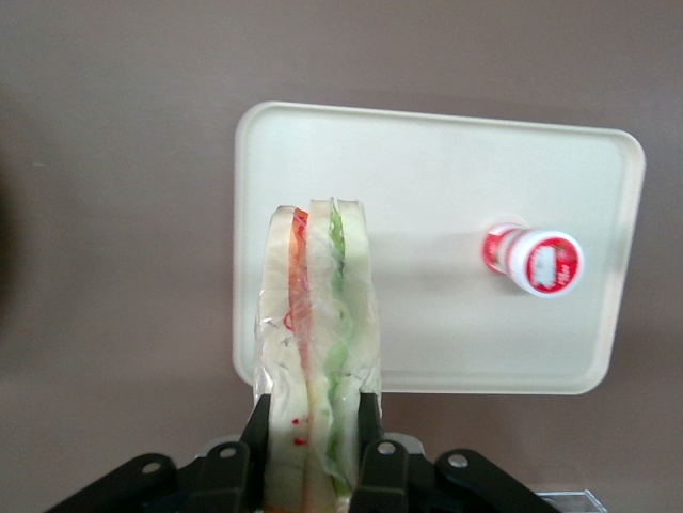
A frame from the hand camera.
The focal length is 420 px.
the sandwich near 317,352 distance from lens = 0.15 m
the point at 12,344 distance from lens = 0.38 m
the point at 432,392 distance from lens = 0.42 m
